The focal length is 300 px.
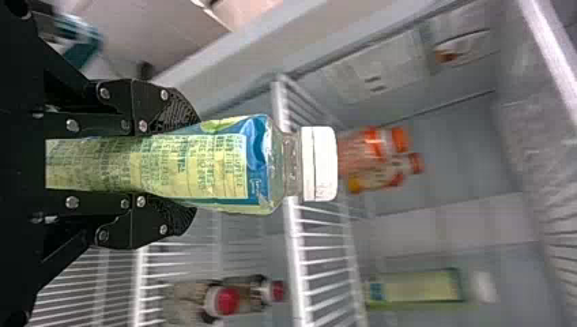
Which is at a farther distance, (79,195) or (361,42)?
(361,42)

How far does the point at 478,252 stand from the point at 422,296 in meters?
0.189

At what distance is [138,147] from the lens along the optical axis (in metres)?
0.143

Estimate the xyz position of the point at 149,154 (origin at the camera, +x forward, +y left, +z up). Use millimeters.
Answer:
(141, 69, 4)

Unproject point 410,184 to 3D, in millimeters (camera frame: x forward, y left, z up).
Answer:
(632, -251, -48)

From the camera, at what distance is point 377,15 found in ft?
1.157

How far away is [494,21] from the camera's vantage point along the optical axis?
1.248 ft

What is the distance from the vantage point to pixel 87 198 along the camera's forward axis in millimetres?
109

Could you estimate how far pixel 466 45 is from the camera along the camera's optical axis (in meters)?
0.421

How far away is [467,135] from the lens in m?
0.591

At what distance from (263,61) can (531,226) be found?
51.4cm

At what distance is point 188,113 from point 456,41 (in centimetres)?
40.4

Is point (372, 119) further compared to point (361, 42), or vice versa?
point (372, 119)

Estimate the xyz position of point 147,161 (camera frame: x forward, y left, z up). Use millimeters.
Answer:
(140, 69, 0)

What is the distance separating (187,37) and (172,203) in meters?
1.321

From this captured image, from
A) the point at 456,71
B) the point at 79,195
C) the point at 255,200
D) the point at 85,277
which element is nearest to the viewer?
the point at 79,195

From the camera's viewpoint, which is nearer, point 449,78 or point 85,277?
point 449,78

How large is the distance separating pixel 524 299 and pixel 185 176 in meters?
0.607

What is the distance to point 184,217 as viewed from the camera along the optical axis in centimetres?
16.1

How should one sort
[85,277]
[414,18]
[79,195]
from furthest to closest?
1. [85,277]
2. [414,18]
3. [79,195]

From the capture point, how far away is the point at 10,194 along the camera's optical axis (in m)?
0.083

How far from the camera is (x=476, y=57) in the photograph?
17.70 inches

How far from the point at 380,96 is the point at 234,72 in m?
0.259
